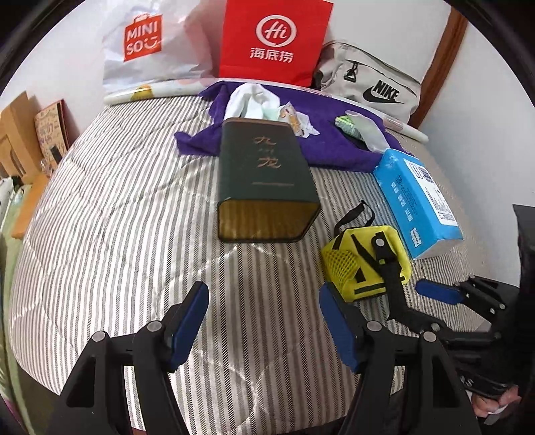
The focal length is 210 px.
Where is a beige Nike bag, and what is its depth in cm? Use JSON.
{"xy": [375, 84], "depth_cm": 36.6}
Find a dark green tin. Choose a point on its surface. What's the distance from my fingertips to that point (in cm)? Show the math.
Where the fingertips would meet: at (263, 286), depth ~ 13.1 cm
Dark green tin: at (264, 181), depth ~ 14.9 cm
Ahead = object depth - fingertip depth = 14.9 - 13.1 = 1.8 cm
Right of the fingertips ~ 0.0 cm
Down from the fingertips ~ -7.3 cm
Straight-line distance = sqrt(ahead**2 + right**2 + down**2) = sqrt(1.8**2 + 0.0**2 + (-7.3)**2) = 7.5 cm
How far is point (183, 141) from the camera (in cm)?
22.3
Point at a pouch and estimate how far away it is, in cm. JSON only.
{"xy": [364, 264], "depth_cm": 18.9}
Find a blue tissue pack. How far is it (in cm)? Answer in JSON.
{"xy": [418, 201], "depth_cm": 20.0}
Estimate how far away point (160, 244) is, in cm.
17.5
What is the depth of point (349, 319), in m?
0.08
